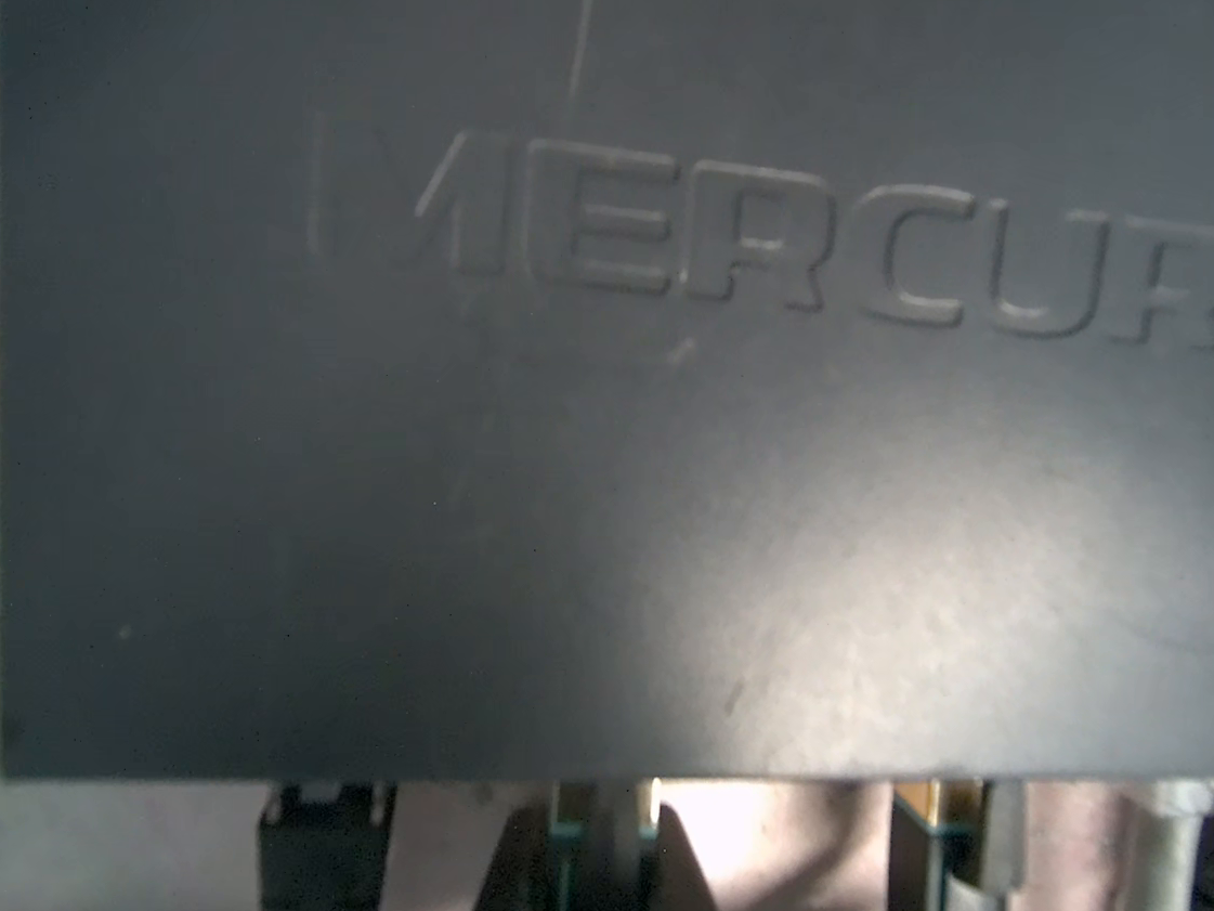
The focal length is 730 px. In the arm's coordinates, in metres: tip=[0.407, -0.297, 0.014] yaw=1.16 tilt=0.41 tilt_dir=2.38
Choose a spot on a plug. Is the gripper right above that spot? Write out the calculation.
Plug: at (586, 899)
Going straight down, the gripper lands at: (583, 827)
Offset right in the picture ≈ -0.002 m
Offset up in the picture ≈ 0.001 m
Picture right, in the arm's axes = (cos(yaw), sin(yaw)) = (cos(1.16), sin(1.16)) = (0.399, 0.917)
Picture up, in the arm's axes = (-sin(yaw), cos(yaw)) = (-0.917, 0.399)
Move = offset right * picture right + offset up * picture up = -0.002 * (0.399, 0.917) + 0.001 * (-0.917, 0.399) = (-0.002, -0.001) m
Goal = tip + move = (0.407, -0.297) + (-0.002, -0.001) = (0.405, -0.298) m
Length of the move = sqrt((-0.002)^2 + (-0.001)^2) = 0.002 m
Lined up (within 0.02 m)? 0.002 < 0.02, so yes
